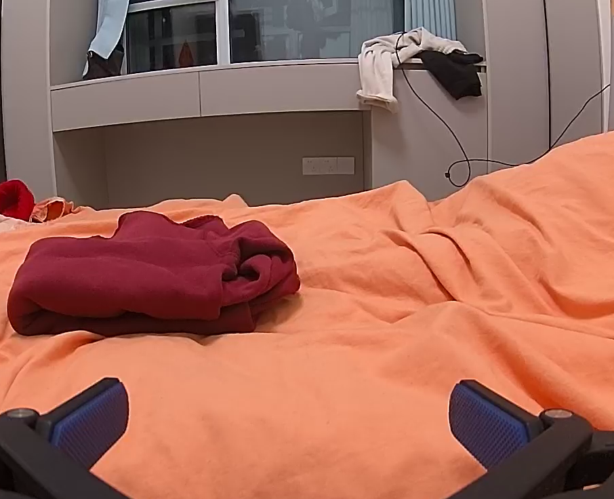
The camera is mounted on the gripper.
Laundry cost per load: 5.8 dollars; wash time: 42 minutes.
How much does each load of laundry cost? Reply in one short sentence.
Each load of laundry costs 5.8 dollars.
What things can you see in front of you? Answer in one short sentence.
I can see a folded garment on a bedcover, a window, built-in cabinetry, some clothes on a ledge and a dark cable.
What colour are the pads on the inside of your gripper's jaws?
The pads on your gripper's jaws are blue.
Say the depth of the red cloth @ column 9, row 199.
About 1.39 m.
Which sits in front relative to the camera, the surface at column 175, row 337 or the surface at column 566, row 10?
The surface at column 175, row 337.
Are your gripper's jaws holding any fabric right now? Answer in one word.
No
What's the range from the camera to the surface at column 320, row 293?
About 0.47 m.
